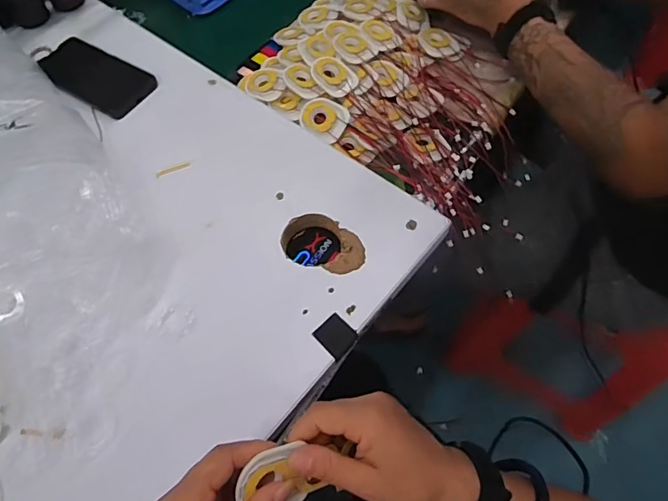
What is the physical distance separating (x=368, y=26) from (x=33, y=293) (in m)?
0.514

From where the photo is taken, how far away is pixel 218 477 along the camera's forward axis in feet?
0.997

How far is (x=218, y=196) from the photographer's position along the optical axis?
52.0 centimetres

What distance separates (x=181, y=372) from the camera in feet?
1.495

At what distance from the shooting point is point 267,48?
66.2cm

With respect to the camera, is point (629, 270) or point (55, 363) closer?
point (55, 363)

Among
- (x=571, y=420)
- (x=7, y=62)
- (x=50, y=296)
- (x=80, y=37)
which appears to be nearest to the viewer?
(x=50, y=296)

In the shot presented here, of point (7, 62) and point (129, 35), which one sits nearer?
point (7, 62)

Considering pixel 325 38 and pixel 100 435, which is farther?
pixel 325 38

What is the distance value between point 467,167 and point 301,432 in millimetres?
354

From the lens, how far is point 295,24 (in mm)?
673

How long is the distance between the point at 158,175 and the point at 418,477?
1.284 feet

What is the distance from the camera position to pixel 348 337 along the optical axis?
1.430 feet

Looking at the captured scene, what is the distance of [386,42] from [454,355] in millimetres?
720

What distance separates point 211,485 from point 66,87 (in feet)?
1.747

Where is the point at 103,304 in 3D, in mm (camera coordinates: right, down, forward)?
(-218, 51, 447)

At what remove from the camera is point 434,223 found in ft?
1.575

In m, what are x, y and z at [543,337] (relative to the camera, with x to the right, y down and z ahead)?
(0.437, 0.182, 0.991)

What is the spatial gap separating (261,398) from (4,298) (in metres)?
0.262

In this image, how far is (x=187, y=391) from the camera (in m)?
0.455

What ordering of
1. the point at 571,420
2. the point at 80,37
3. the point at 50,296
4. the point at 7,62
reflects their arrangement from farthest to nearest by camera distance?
the point at 571,420 → the point at 80,37 → the point at 7,62 → the point at 50,296

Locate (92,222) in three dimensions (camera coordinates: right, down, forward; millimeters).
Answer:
(-235, -28, 459)

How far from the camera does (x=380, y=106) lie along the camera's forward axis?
22.77 inches
